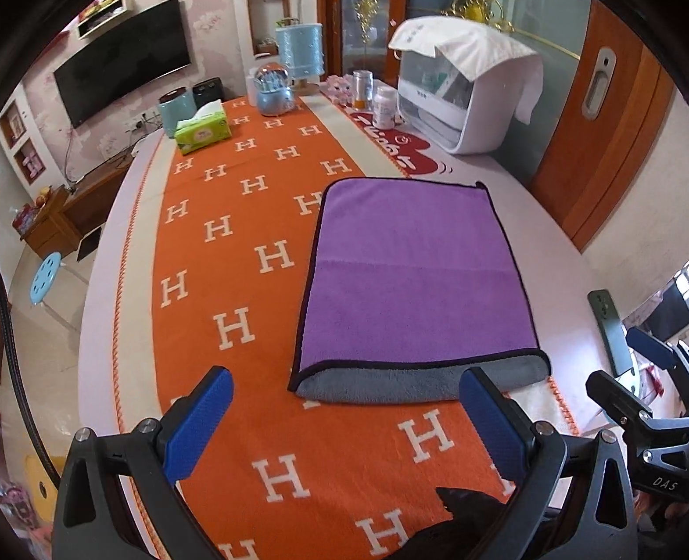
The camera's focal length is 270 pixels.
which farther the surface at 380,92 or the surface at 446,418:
The surface at 380,92.
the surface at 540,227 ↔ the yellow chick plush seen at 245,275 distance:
Not in this picture.
